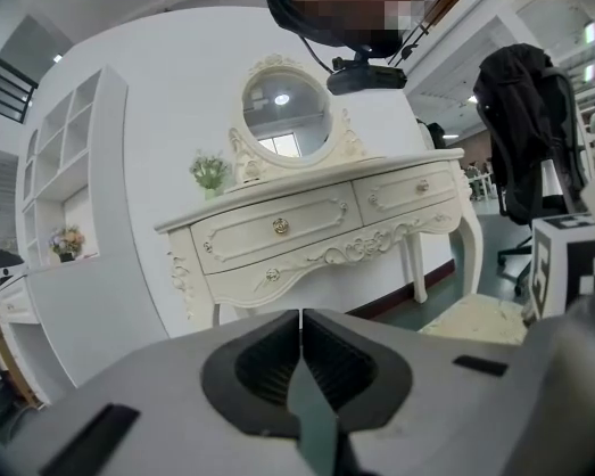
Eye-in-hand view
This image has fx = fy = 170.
**How far away from the viewer does the cream dressing table at (319, 230) sit? Answer in a sentence.**
That's 39.6 cm.

**How much distance separates the camera from the spot at pixel (151, 321)? Tell me briefly.**
70.8 cm, roughly.

**Is the spot at pixel (255, 137) farther from the camera than the spot at pixel (189, 358)?**
yes

**What's the range from the camera to the spot at pixel (278, 304)? Tell me briefly.**
Approximately 85.7 cm.

**What's the as-the-crow-flies distance from the spot at pixel (189, 358) to the cream dressing table at (319, 230)? Tell me briefly.**
Approximately 36.0 cm.

**Give the depth of the spot at pixel (183, 262) relative to the camera. Tell me briefly.**
Roughly 36.1 cm from the viewpoint.

**Tell me the distance between the camera and the spot at pixel (314, 173). Answer in a sentence.**
I'd estimate 37.2 cm.

**distance camera the spot at pixel (405, 245)
Tell me briefly.**
94.1 cm, roughly.

